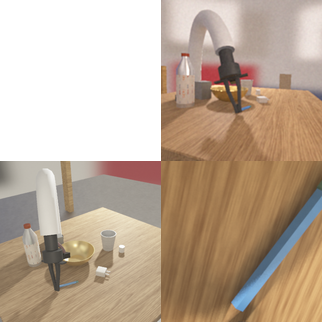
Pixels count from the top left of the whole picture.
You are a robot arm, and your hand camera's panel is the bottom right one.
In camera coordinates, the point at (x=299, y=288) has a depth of 12.3cm.
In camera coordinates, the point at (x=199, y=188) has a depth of 9.1cm.
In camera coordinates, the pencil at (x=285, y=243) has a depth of 10.0cm.
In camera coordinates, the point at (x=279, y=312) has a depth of 12.7cm.
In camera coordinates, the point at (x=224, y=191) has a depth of 9.3cm.
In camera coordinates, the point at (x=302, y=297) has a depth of 12.6cm.
